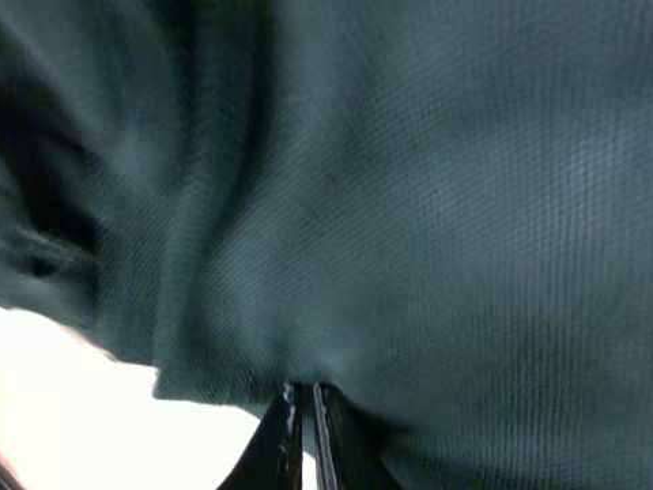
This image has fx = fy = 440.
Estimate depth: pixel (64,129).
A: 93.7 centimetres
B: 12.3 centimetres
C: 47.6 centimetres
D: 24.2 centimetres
B
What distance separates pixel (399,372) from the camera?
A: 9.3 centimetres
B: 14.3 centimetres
A
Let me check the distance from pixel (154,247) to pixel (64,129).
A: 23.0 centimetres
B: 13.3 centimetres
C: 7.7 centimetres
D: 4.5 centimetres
D
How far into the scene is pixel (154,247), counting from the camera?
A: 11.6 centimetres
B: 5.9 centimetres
A
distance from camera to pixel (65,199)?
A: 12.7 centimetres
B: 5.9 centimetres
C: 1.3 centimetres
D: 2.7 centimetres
A
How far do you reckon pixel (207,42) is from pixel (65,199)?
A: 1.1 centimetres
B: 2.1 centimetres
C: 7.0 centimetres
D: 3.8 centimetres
C
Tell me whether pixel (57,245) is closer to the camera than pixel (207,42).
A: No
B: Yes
A
